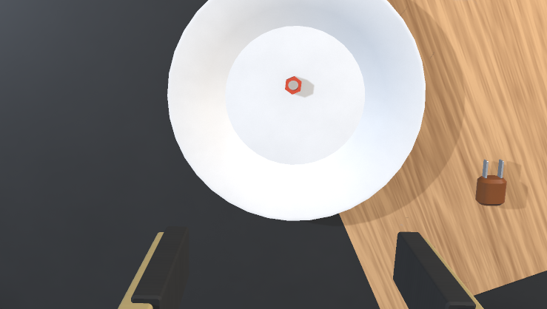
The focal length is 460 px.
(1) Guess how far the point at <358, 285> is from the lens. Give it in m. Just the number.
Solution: 0.436
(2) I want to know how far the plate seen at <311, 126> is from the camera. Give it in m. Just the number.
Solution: 0.391
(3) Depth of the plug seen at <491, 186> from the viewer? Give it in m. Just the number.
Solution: 0.386
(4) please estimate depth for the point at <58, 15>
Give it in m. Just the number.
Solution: 0.380
